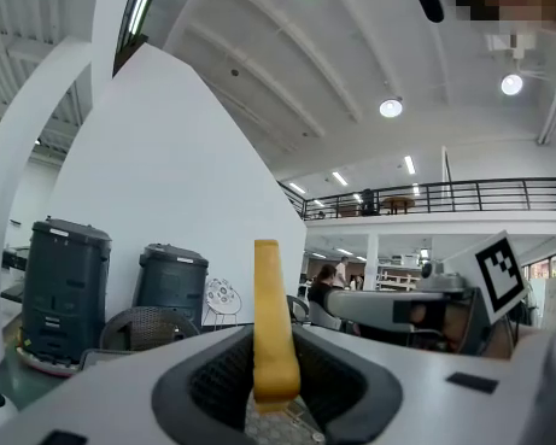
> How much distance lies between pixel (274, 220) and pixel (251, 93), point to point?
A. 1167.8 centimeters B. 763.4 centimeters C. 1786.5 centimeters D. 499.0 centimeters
D
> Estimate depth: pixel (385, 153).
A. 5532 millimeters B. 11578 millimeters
A
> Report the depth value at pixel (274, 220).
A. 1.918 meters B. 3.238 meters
B
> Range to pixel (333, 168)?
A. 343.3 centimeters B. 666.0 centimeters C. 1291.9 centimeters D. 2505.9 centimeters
B
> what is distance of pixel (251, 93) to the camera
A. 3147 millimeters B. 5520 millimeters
B
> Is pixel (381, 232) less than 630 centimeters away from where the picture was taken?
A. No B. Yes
B
